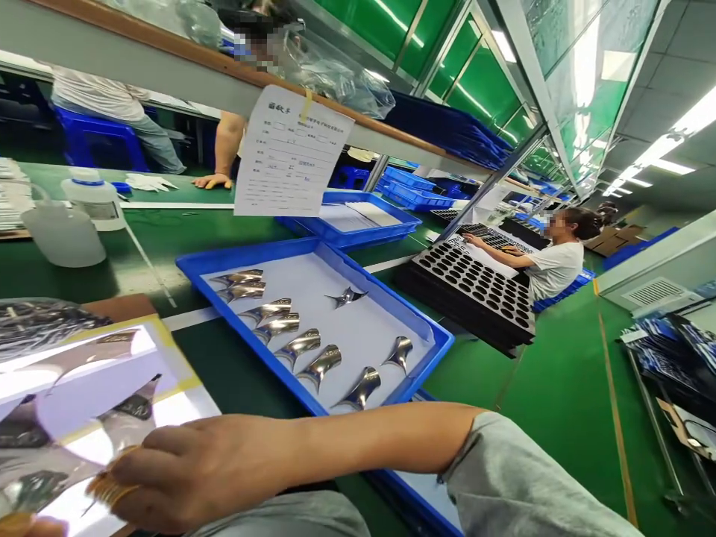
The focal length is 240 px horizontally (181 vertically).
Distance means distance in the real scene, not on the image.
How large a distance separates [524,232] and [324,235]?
2.099 m

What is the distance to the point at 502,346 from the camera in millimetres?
711

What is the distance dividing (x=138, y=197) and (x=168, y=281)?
1.644 ft

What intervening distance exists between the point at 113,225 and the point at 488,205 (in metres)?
1.131

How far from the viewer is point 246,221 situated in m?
0.895

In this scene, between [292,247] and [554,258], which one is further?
[554,258]

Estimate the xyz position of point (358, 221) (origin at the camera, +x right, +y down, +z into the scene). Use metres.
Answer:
(0.005, -0.273, 1.026)

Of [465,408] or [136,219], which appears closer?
[465,408]

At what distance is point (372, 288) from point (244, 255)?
350 millimetres

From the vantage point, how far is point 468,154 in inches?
21.08

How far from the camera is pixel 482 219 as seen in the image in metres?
0.976

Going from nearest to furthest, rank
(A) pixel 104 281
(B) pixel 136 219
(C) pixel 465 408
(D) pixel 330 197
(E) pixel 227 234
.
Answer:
(C) pixel 465 408 → (A) pixel 104 281 → (B) pixel 136 219 → (E) pixel 227 234 → (D) pixel 330 197

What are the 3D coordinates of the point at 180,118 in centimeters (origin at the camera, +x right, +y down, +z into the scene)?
(-203.9, -232.3, 298.9)

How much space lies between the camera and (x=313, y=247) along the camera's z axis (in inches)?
30.74

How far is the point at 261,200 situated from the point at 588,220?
5.172 feet

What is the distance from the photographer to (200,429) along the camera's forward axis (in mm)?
218

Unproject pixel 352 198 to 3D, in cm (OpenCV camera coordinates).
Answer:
(-2.3, -47.2, 119.9)

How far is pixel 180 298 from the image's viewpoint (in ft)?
1.831

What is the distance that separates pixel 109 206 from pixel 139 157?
1.903m

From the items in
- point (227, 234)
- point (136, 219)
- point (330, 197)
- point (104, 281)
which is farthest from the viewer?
point (330, 197)

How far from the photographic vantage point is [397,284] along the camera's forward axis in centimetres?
77.0

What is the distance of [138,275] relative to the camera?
1.945 feet

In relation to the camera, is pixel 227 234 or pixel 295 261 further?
pixel 227 234
